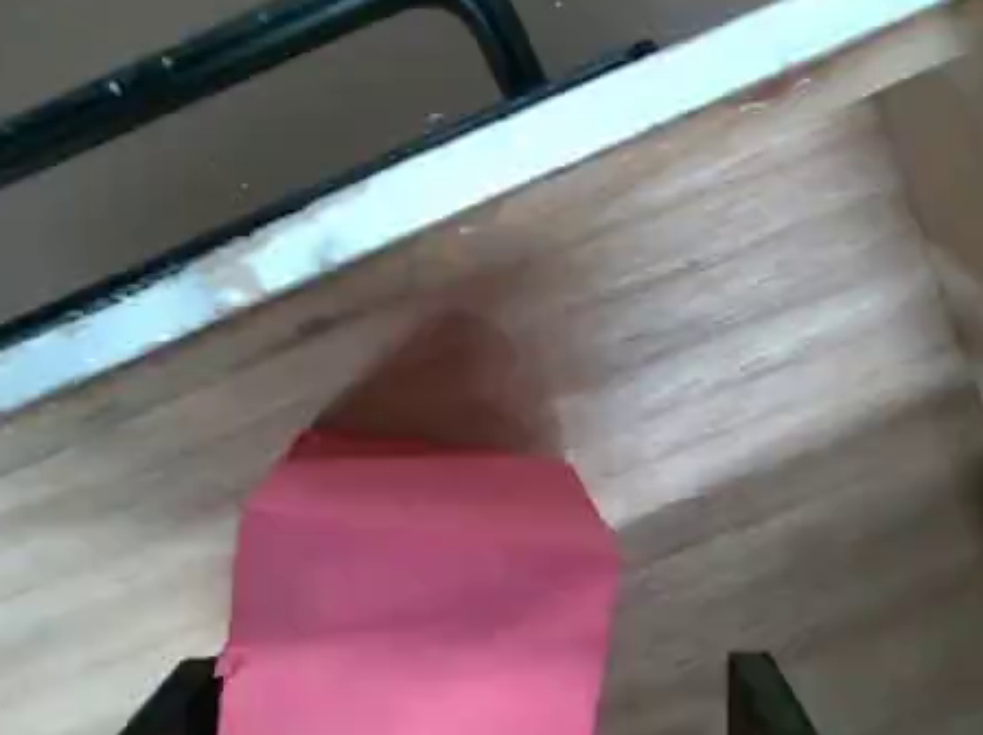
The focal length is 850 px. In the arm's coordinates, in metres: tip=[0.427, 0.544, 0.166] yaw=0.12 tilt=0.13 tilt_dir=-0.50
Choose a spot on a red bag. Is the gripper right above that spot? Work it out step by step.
Red bag: pixel (390, 602)
Spot straight below the gripper: (486, 659)
Offset right in the picture ≈ -0.014 m
Offset up in the picture ≈ 0.022 m
Picture right, in the arm's axes = (cos(yaw), sin(yaw)) = (cos(0.12), sin(0.12)) = (0.993, 0.120)
Picture up, in the arm's axes = (-sin(yaw), cos(yaw)) = (-0.120, 0.993)
Move = offset right · picture right + offset up · picture up = -0.014 · (0.993, 0.120) + 0.022 · (-0.120, 0.993) = (-0.017, 0.020) m
Target = tip + move = (0.427, 0.544) + (-0.017, 0.020) = (0.410, 0.564) m
Distance to move = √((-0.017)² + 0.020²) = 0.026 m
Lined up (within 0.02 m)? 0.026 ≥ 0.02, so no
